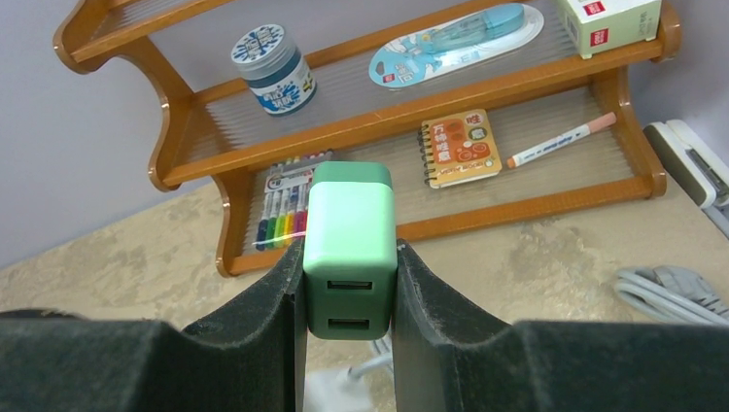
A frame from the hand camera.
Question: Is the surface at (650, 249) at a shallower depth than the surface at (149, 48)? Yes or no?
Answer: Yes

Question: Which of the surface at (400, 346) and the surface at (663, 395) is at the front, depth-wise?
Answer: surface at (663, 395)

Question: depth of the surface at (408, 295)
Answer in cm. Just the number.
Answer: 9.4

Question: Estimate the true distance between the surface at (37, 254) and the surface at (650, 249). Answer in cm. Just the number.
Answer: 90.5

